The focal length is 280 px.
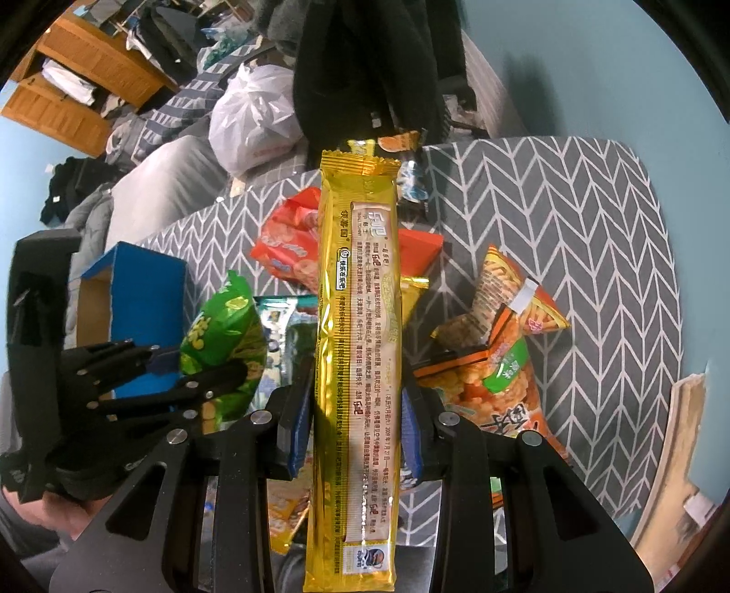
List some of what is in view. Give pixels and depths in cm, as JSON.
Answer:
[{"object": "long gold packet", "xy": [361, 347], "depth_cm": 9.8}]

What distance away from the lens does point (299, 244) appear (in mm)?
236

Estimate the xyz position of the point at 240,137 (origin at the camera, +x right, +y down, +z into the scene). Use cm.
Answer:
(-23.0, -32.4, 47.8)

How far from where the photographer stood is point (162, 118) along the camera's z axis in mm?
1270

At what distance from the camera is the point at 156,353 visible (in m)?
0.15

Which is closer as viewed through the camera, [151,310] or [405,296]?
[405,296]

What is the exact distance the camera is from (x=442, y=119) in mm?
478

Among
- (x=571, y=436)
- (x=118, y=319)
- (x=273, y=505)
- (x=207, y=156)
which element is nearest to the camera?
(x=273, y=505)

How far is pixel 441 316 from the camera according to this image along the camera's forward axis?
218mm

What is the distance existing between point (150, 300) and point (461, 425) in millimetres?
349

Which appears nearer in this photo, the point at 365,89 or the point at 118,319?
the point at 118,319

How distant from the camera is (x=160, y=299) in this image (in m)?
0.30

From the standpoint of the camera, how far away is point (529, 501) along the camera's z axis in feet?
0.14

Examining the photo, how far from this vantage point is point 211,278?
12.50 inches

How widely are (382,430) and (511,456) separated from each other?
1.73 inches

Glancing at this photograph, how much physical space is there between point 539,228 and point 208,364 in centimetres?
27.0

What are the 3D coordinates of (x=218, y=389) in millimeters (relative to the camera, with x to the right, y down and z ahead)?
(-81, 57, 150)

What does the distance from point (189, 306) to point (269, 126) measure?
1.287ft
